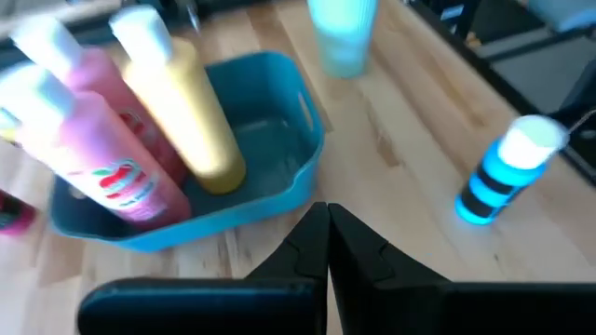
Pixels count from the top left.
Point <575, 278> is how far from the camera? 21.8 cm
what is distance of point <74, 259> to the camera 27.3 cm
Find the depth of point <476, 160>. 28.3 cm
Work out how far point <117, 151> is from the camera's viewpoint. 18.5 cm
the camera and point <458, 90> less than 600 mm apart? yes
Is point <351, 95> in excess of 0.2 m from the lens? yes
